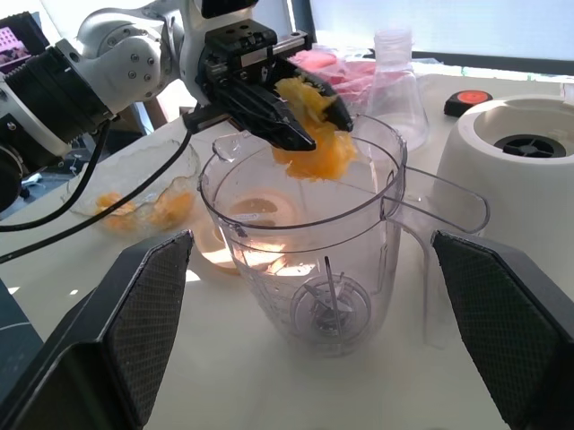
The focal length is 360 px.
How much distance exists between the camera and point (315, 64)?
2.382ft

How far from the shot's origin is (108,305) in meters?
0.06

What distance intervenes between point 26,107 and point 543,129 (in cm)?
36.6

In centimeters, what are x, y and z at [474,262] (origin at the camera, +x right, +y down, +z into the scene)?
(4.3, 1.1, 7.9)

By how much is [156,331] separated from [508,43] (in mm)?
979

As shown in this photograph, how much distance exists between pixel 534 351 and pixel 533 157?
9.26 inches

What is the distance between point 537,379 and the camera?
0.06 meters

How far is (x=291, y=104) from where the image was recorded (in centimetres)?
19.9

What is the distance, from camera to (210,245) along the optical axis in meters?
0.41

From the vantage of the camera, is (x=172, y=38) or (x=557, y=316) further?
(x=172, y=38)

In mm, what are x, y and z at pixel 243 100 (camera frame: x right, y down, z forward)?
(-23, -67, 205)

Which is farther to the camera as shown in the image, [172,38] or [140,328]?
[172,38]

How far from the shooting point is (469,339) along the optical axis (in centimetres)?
8.1

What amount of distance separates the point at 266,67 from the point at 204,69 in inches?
1.58

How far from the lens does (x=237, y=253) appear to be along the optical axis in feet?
0.69

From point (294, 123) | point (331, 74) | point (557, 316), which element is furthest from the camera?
point (331, 74)

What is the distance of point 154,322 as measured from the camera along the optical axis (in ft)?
0.24

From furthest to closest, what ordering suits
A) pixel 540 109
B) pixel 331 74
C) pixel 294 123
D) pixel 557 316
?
pixel 331 74 > pixel 540 109 > pixel 294 123 > pixel 557 316

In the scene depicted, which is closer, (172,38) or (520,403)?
(520,403)

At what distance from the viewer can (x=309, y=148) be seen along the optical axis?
19.4 centimetres

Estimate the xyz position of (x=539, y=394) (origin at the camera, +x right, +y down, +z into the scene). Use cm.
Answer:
(4.4, 3.1, 6.0)

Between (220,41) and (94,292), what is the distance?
0.629 ft

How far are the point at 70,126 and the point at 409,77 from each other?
441 mm
